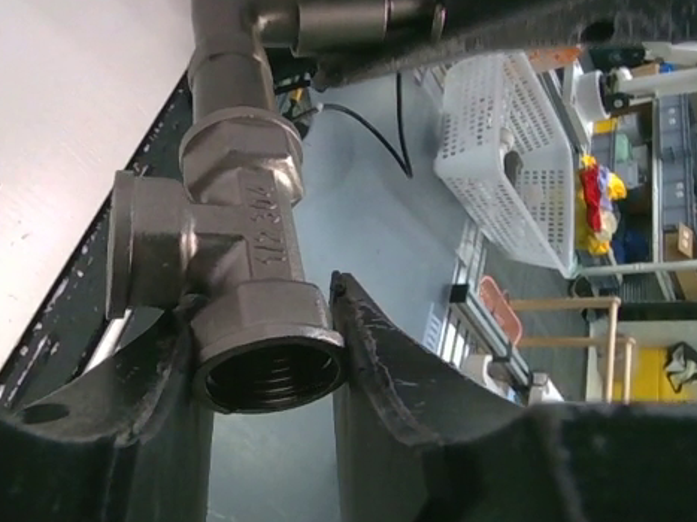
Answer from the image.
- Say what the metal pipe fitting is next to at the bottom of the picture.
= The metal pipe fitting is between the two black gripper fingers.
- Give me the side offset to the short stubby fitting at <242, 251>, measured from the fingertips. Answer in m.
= left by 0.005
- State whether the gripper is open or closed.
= Open, with a gap between the fingers
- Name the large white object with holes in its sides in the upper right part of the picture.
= A white plastic basket
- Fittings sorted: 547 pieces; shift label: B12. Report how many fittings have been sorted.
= 547 pieces have been sorted.
